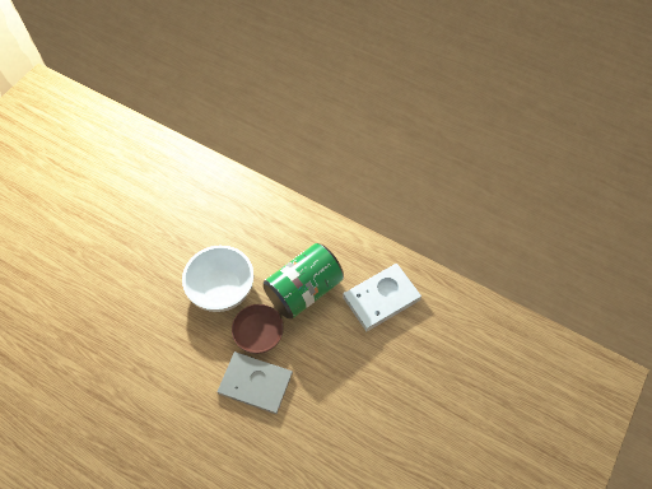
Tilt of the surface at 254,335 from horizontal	0°
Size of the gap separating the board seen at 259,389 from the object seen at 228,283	2.6 inches
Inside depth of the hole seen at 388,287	0.5 inches
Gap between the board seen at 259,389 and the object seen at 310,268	2.9 inches
